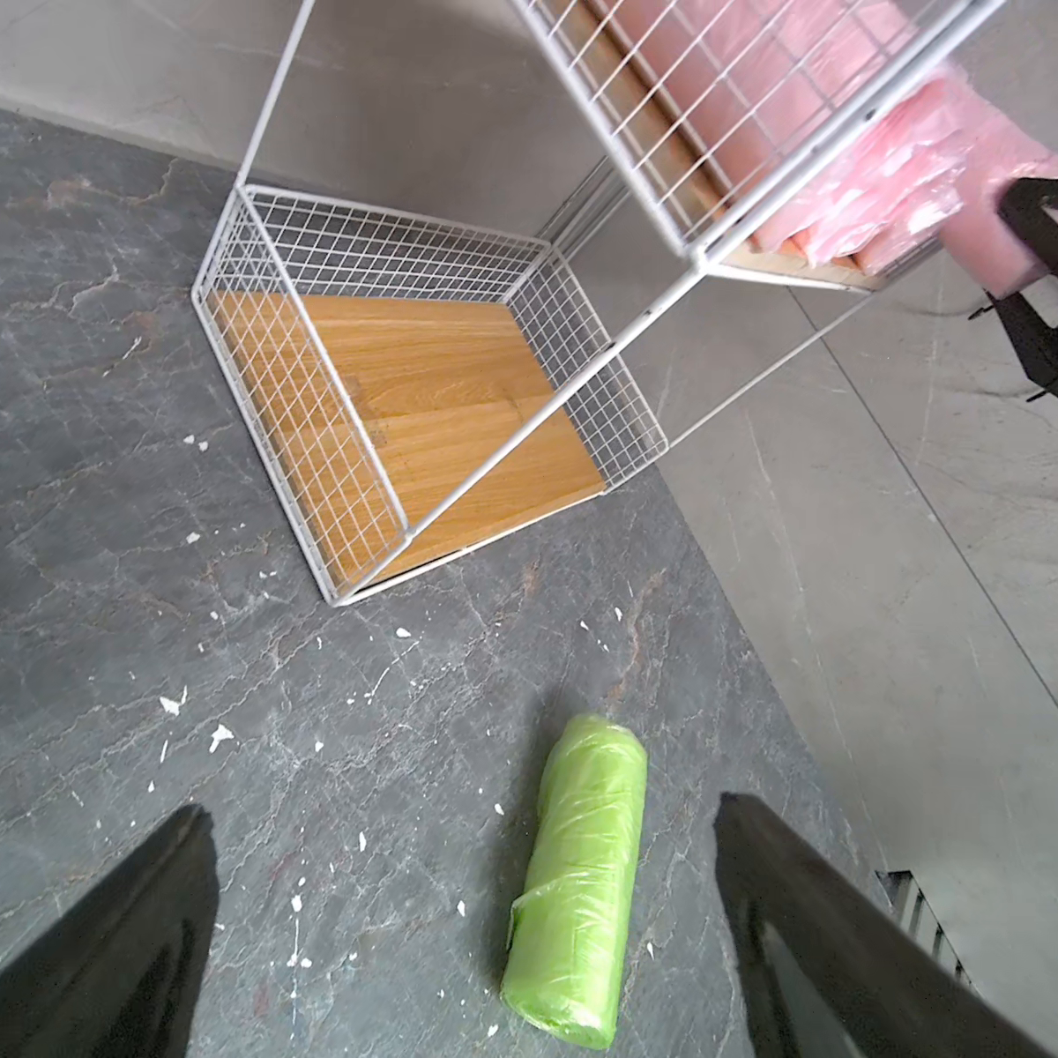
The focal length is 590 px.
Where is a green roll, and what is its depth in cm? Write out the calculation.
Location: (569, 931)
Edges: (528, 873), (632, 887)
Size in pixels = √((632 − 528)² + (887 − 873)²) = 105 px
Physical size ≈ 5.2 cm
Distance from the camera = focal length × physical size / size in pixels = 590 × 5.2 / 105 = 29.2 cm
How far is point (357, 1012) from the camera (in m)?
0.244
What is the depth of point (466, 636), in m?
0.371
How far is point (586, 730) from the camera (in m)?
0.345
